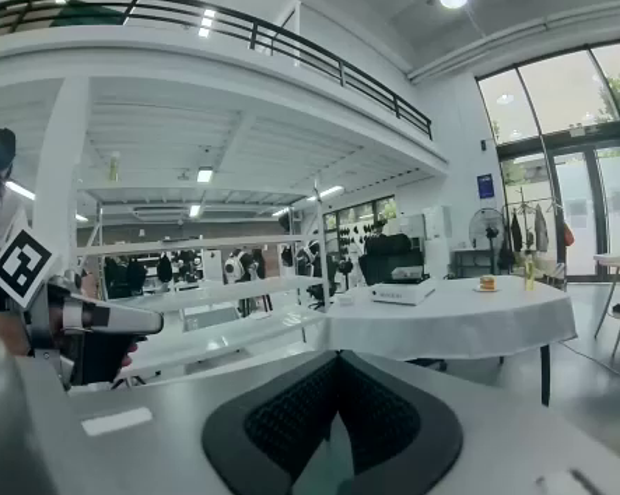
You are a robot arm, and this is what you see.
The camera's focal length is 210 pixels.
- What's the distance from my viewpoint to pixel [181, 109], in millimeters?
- It's 1903 mm away.
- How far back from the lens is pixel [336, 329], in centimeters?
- Somewhere near 88.0 cm.
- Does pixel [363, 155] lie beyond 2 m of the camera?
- Yes.
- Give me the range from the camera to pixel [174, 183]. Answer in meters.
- 1.385 m or so.
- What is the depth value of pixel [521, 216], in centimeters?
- Estimated at 251.3 cm.
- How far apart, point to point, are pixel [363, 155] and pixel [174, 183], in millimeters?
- It's about 2776 mm.
